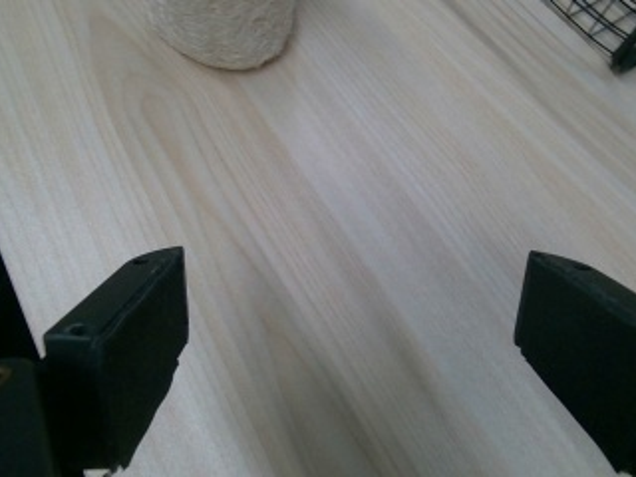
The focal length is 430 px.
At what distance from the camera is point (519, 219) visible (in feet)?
0.512

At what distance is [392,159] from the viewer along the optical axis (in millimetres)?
164

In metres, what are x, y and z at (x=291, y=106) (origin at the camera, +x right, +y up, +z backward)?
(-0.011, 0.053, -0.172)

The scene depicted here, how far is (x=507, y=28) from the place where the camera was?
18.7cm

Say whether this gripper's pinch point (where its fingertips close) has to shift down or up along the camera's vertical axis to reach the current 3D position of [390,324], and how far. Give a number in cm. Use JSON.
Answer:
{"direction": "down", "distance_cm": 2.2}

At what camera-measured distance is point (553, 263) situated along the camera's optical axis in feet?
0.283

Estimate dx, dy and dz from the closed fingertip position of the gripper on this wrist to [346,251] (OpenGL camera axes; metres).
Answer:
(0.003, 0.002, -0.039)

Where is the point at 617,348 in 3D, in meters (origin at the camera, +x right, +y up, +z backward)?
(0.048, -0.018, -0.069)

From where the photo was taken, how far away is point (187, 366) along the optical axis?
0.138m

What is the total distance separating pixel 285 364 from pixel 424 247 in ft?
0.204

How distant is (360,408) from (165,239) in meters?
0.087

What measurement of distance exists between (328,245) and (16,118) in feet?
0.444

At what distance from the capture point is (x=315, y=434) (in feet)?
0.432

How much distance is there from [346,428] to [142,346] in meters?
0.081

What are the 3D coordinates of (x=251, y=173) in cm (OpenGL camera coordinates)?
(-2.5, 2.4, -16.2)

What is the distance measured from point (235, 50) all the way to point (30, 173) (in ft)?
0.299

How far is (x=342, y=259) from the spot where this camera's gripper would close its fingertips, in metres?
0.038

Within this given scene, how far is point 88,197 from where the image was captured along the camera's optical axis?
15.8 cm

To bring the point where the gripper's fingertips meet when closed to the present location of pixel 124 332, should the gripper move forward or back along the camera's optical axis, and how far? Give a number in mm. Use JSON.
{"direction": "back", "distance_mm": 45}

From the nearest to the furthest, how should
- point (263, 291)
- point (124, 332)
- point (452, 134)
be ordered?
point (124, 332) < point (263, 291) < point (452, 134)

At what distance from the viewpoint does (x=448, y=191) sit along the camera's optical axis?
16.0cm

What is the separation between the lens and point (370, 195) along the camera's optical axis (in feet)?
0.522

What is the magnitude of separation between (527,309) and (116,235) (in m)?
0.133

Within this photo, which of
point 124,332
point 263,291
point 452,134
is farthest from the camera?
point 452,134

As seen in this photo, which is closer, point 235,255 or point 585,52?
point 235,255

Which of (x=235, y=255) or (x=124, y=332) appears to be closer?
(x=124, y=332)
